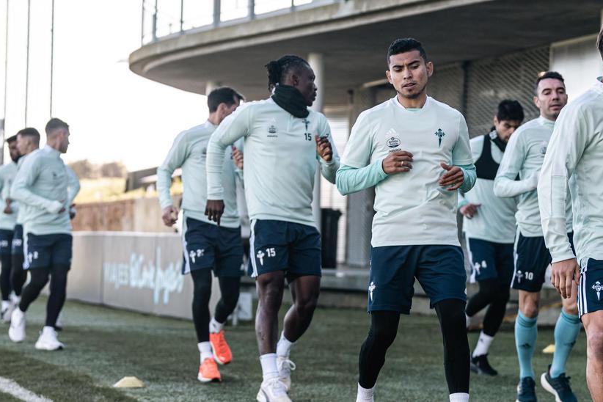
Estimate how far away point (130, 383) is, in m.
7.113
